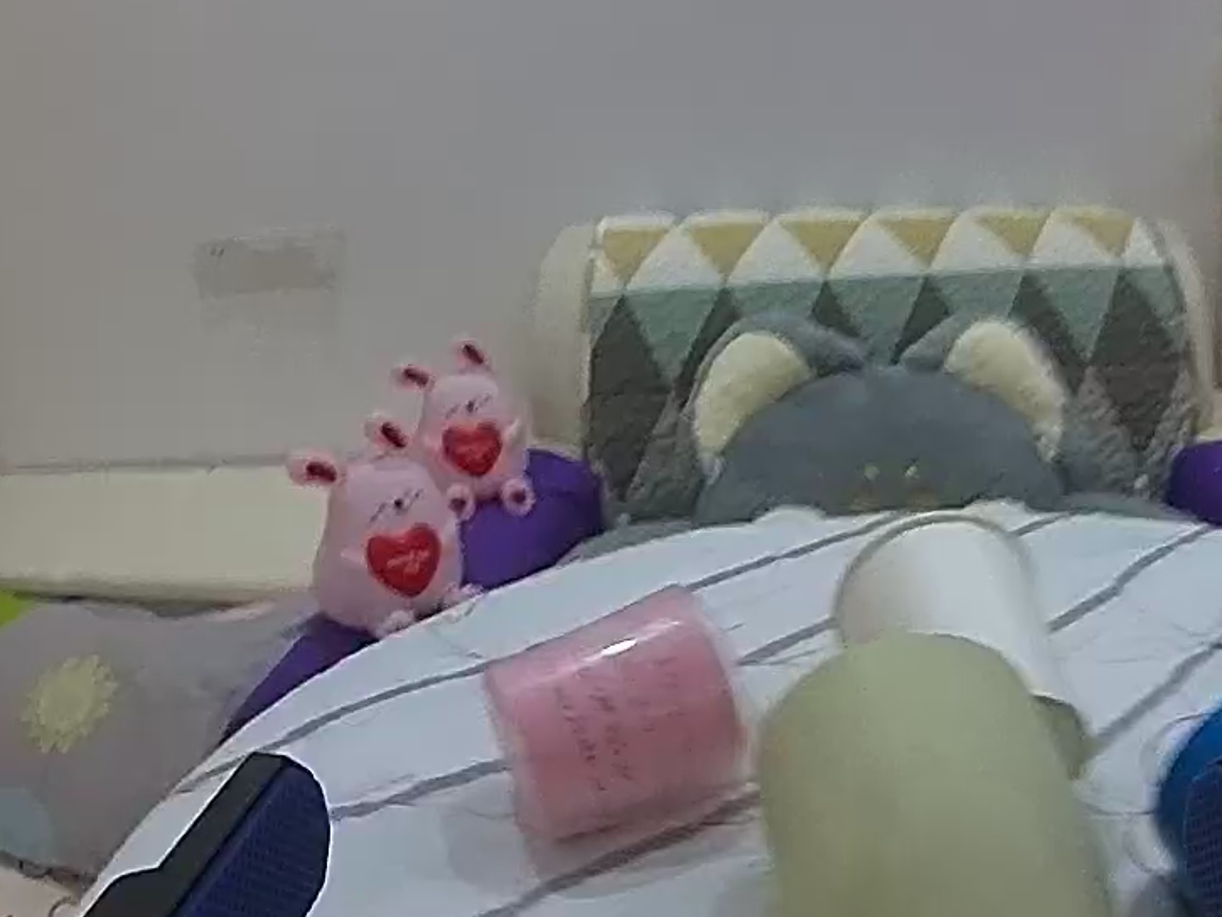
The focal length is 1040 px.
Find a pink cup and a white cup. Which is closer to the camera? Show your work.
Pink cup: pixel (617, 717), depth ≈ 28.2 cm
White cup: pixel (954, 572), depth ≈ 31.3 cm
Comparison: 28.2 < 31.3
Answer: pink cup
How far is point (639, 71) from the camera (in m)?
1.189
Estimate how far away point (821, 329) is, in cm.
105.6
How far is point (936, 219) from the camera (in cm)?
115.4
